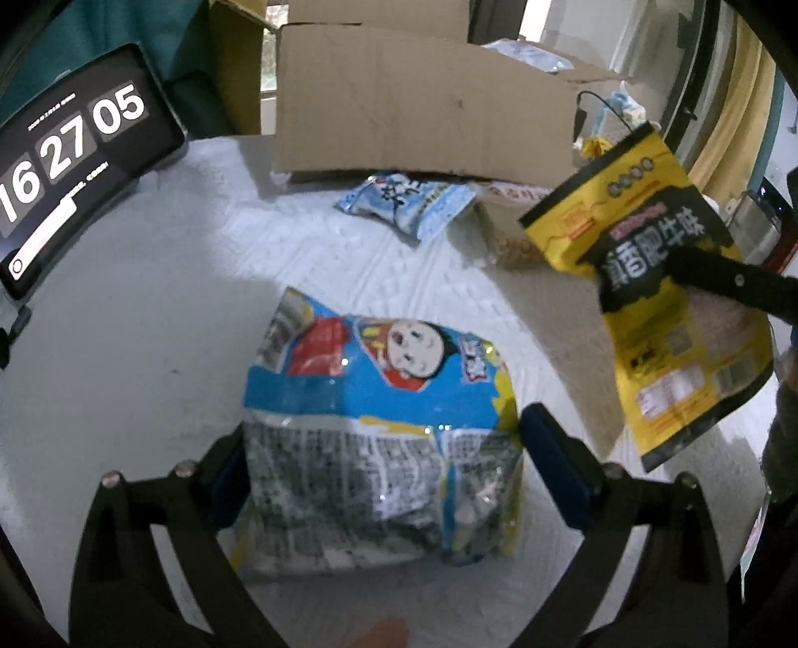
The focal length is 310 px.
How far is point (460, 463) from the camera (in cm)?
9.0
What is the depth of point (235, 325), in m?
0.14
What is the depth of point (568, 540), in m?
0.10
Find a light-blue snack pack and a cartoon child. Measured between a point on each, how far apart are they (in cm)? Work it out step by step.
Light-blue snack pack: pixel (409, 199), depth: about 18.6 cm
Cartoon child: pixel (415, 351), depth: about 10.1 cm
Difference in the image plane: about 8.9 cm
Depth difference = 18.6 - 10.1 = 8.5 cm
Distance = sqrt(difference in the image plane^2 + depth difference^2) = sqrt(8.9^2 + 8.5^2) = 12.3 cm
